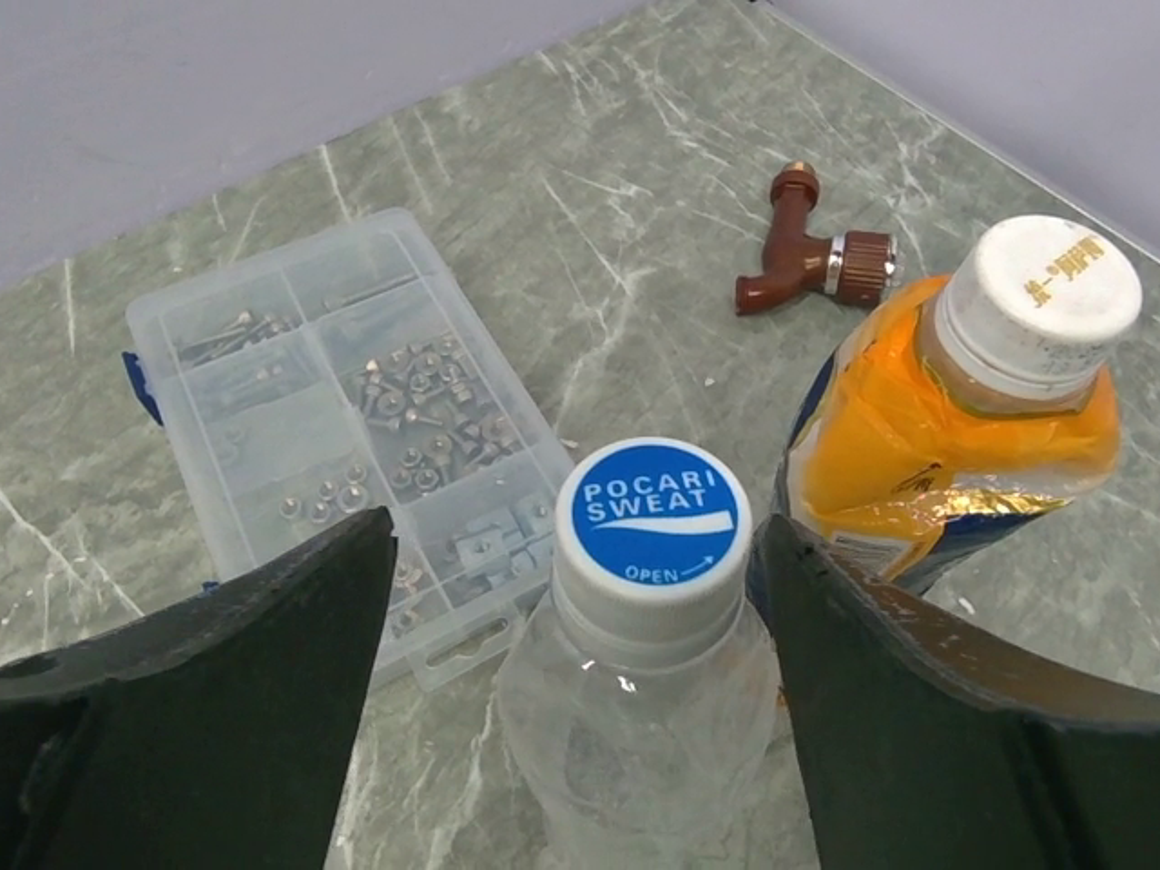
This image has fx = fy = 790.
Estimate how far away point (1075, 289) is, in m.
0.13
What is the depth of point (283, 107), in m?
0.44
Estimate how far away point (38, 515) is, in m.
0.33
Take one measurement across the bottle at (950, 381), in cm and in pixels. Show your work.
True span ≈ 5.7 cm
Edge pixels: (892, 299), (1043, 514)
Apparent span = sqrt((1043 - 892)^2 + (514 - 299)^2) = 263 px
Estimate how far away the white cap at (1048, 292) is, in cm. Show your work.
True span ≈ 3.3 cm
Edge pixels: (980, 384), (1093, 233)
Apparent span = sqrt((1093 - 980)^2 + (384 - 233)^2) = 189 px
Depth = focal length * true span / apparent span = 790 * 3.3 / 189 = 13.8 cm
